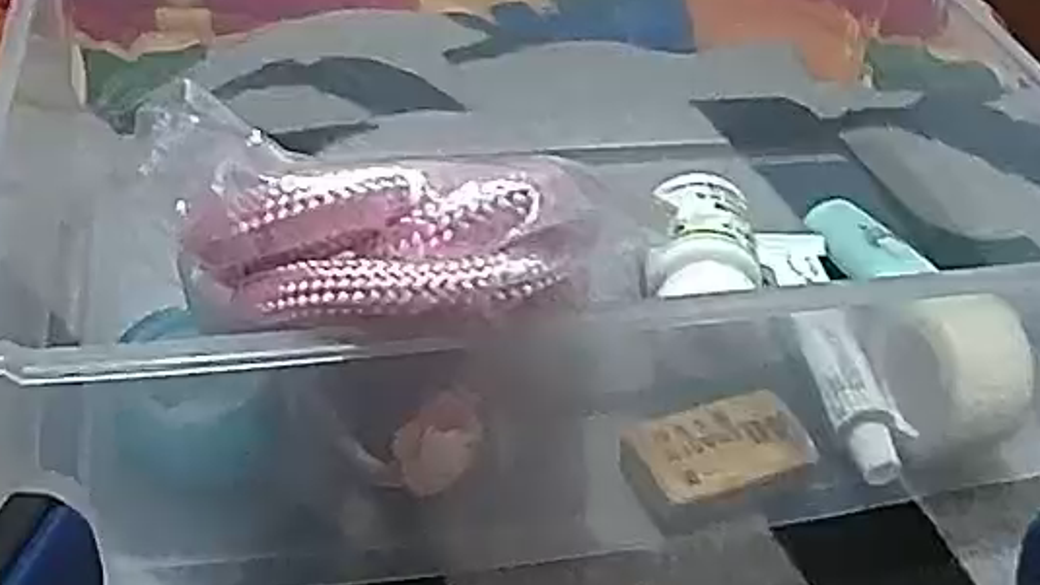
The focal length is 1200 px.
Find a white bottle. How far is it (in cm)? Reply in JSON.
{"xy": [700, 236], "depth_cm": 29.0}
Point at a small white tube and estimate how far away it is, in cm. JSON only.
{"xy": [846, 391], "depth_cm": 22.9}
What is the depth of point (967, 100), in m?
0.326
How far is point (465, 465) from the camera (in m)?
0.211
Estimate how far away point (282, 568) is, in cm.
21.8
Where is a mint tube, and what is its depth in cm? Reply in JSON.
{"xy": [866, 236], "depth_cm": 32.4}
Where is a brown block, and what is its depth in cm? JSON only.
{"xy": [720, 449], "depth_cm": 22.9}
